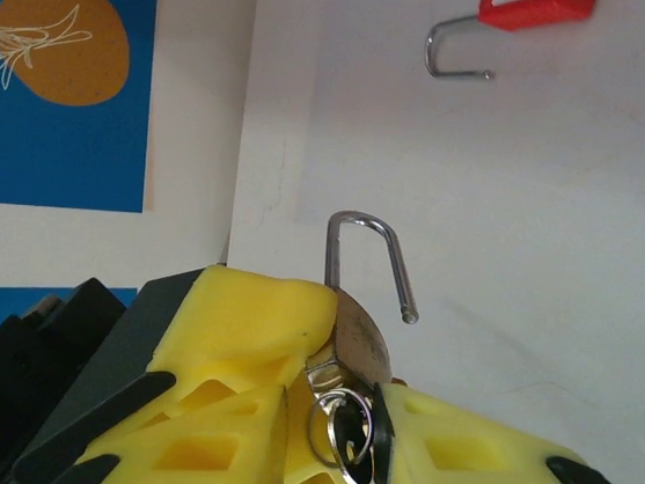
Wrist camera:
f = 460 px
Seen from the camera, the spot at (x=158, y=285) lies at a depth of 12.8 cm.
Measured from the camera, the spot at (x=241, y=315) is 9.8 cm away.
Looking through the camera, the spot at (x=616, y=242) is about 16.5 cm away.
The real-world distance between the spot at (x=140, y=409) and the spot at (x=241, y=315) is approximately 2.7 cm.
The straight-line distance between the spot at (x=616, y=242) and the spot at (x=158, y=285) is 15.9 cm.
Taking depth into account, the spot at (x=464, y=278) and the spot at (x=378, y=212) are 9.6 cm apart.
